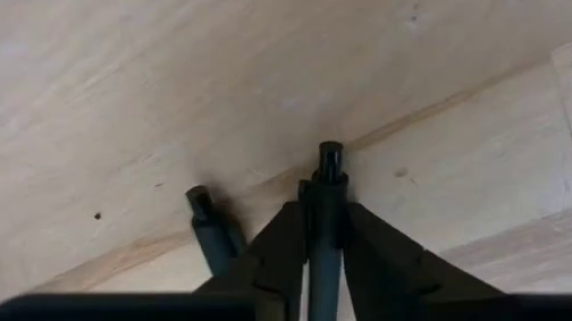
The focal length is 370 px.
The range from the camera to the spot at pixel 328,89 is 3.4 inches.
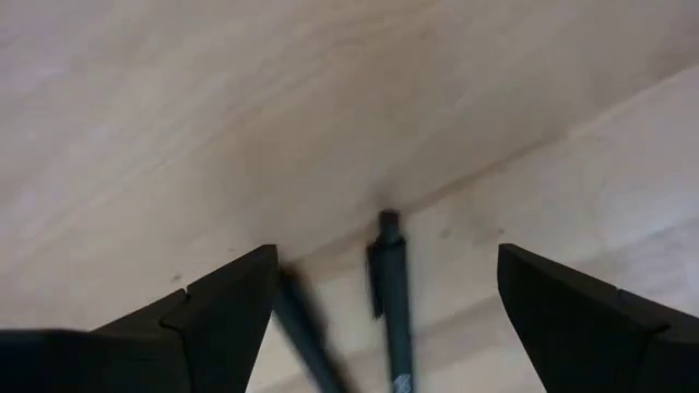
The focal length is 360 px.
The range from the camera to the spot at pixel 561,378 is 3.0 inches.
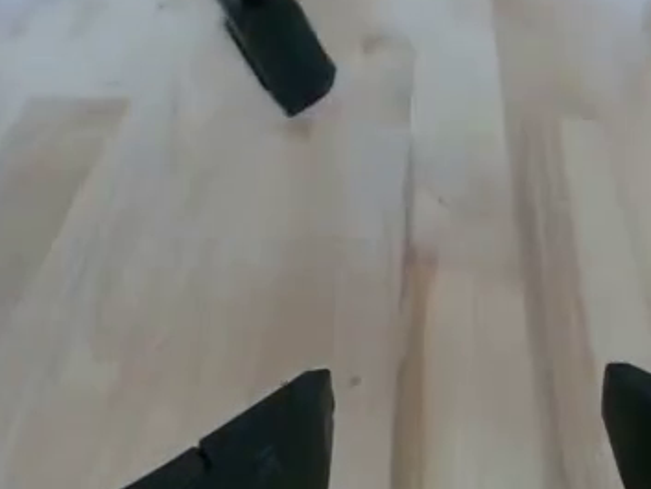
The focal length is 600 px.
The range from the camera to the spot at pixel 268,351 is 8.2 inches.
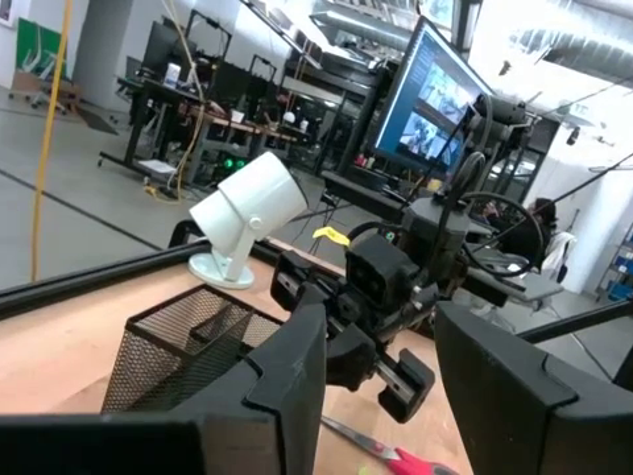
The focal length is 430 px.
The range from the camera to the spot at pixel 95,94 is 197.5 inches.
